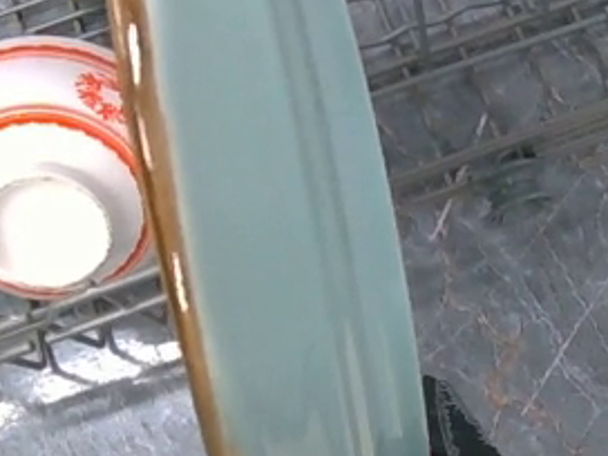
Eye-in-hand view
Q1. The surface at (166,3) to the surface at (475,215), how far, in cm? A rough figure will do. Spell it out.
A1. Thirty-five centimetres.

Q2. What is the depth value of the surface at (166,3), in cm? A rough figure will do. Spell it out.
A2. Seven centimetres.

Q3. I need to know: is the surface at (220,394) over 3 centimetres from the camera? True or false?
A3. True.

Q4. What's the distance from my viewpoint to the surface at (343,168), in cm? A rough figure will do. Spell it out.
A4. Eight centimetres.

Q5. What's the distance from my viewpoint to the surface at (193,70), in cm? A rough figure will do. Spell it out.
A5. Seven centimetres.

